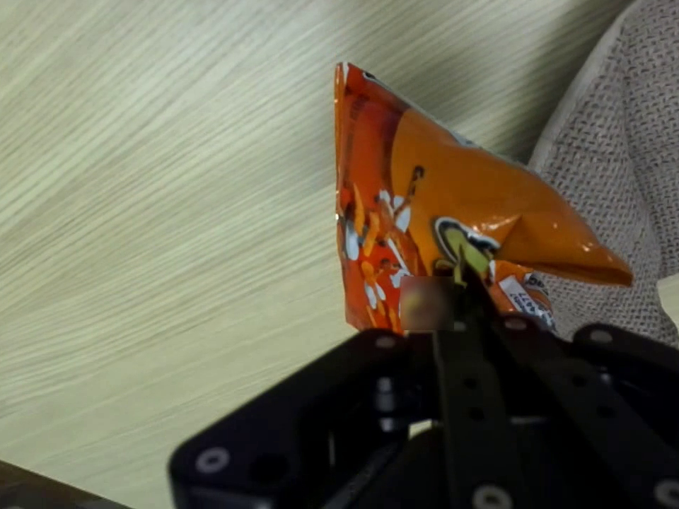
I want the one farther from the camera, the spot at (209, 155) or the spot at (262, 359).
My answer is the spot at (262, 359).
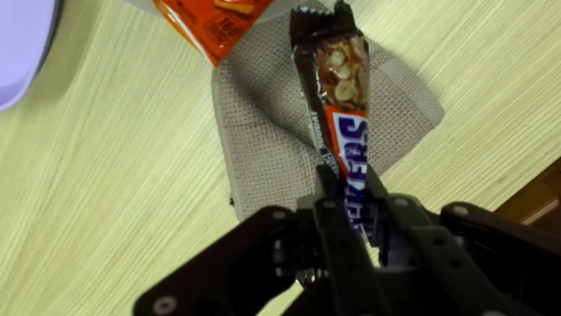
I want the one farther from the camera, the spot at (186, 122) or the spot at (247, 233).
My answer is the spot at (186, 122).
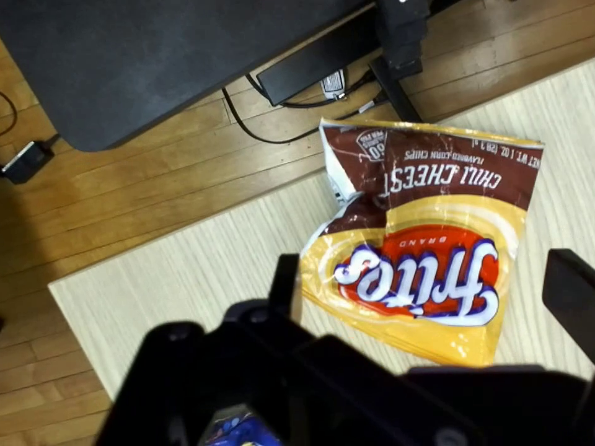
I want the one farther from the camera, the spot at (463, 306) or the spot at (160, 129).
My answer is the spot at (160, 129).
